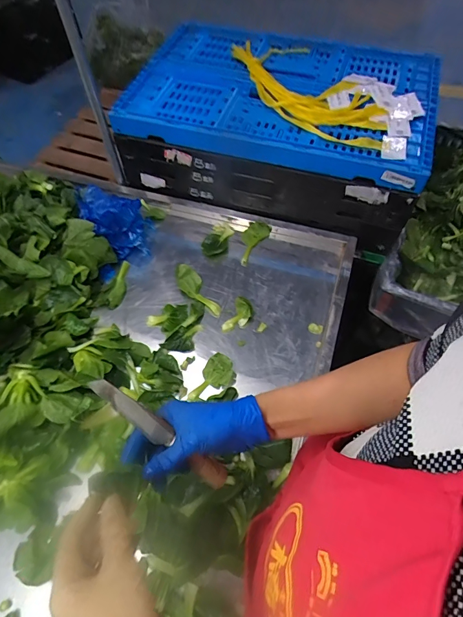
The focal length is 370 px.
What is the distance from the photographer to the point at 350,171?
607 millimetres

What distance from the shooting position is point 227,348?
25.17 inches

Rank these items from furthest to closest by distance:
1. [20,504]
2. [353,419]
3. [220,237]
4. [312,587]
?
[220,237] → [20,504] → [353,419] → [312,587]

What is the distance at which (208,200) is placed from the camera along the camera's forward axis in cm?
76.5

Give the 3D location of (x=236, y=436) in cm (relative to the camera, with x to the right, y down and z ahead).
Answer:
(0.5, 13.8, 39.5)

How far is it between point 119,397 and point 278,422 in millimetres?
172

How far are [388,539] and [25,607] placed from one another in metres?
0.52

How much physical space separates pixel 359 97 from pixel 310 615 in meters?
0.72

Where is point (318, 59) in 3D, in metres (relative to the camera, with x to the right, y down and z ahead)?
(0.173, -0.495, 0.728)

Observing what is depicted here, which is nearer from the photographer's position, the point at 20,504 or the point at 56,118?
the point at 20,504

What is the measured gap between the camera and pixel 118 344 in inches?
24.65

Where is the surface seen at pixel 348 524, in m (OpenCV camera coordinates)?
(0.076, 0.141, 0.238)

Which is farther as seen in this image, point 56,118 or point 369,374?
point 56,118

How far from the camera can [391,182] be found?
0.60 metres

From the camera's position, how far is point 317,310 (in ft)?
2.17

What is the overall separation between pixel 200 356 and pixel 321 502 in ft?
1.27

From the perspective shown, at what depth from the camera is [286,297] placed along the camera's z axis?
0.68 metres

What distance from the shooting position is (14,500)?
47.9 centimetres

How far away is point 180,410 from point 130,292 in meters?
0.35

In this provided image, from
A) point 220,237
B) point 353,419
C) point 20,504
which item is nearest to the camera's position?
point 353,419

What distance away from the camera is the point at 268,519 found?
462 millimetres

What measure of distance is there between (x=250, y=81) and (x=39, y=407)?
0.68 m
